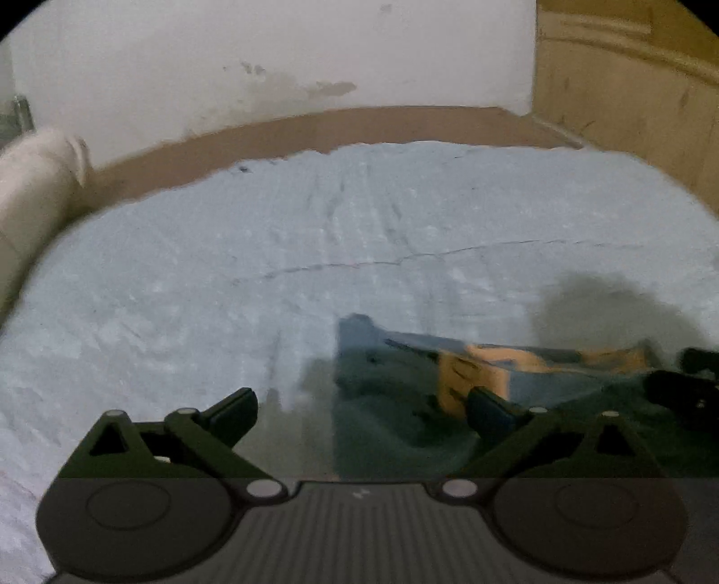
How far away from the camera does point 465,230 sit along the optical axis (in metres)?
0.30

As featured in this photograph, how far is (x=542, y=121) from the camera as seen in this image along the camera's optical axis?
3.409 feet

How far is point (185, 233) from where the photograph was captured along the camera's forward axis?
1.131 feet

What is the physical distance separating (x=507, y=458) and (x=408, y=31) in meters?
1.38

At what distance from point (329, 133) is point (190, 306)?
73.5 cm

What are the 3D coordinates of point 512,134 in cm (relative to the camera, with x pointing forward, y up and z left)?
(79.1, 50.5, -43.0)

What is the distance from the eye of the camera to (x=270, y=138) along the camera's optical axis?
0.83 meters

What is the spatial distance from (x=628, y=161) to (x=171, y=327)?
30.91 inches

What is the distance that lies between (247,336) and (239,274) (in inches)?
3.10

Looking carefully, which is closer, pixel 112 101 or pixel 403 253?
pixel 403 253

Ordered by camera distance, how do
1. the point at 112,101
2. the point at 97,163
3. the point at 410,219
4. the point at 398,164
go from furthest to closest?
1. the point at 97,163
2. the point at 112,101
3. the point at 398,164
4. the point at 410,219

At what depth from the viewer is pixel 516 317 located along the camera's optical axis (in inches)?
8.59

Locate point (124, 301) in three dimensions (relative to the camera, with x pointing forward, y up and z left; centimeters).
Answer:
(26.5, 0.8, 23.4)

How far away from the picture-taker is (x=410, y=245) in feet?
0.95

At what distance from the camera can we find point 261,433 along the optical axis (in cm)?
16.8

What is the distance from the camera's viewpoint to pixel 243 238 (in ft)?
1.05

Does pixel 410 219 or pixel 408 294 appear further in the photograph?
pixel 410 219

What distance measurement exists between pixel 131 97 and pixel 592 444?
5.331 feet

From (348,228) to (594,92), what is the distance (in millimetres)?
1101

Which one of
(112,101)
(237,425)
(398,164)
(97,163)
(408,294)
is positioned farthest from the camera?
(97,163)

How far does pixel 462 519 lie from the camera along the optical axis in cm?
4.9

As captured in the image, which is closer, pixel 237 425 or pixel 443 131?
pixel 237 425

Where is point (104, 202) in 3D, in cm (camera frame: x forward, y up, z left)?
(66.7, 29.1, 70.2)
